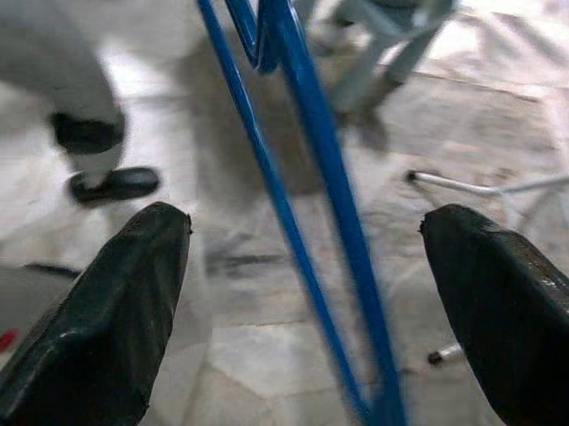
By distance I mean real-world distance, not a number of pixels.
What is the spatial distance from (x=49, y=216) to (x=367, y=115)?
823mm

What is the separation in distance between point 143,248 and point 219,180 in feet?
2.696

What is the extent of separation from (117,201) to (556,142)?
135.9 centimetres

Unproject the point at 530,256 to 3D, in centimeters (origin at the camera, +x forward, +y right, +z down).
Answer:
(6.8, 4.6, 0.8)

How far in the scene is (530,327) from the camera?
2.39 inches

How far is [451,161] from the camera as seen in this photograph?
1064 mm

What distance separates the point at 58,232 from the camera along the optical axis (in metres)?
0.742

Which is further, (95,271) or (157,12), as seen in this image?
(157,12)

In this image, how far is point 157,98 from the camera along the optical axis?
34.92 inches

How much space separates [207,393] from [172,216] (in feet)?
2.545

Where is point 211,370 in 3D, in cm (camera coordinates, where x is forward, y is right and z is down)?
(76.7, -15.3, 33.2)

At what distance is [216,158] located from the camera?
0.889 metres

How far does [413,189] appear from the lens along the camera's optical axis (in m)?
1.001

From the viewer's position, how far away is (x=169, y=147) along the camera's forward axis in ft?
2.844

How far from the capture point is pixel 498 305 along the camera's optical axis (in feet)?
0.225

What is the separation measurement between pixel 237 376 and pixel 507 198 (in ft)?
3.000

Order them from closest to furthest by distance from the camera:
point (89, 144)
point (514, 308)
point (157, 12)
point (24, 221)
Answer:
point (514, 308) < point (89, 144) < point (24, 221) < point (157, 12)

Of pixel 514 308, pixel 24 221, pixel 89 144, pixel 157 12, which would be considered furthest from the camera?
pixel 157 12

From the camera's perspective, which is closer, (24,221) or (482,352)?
(482,352)

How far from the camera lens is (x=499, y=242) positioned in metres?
0.072

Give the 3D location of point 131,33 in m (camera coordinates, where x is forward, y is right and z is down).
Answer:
(0.909, -0.387, -0.454)

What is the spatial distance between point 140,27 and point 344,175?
3.353 ft
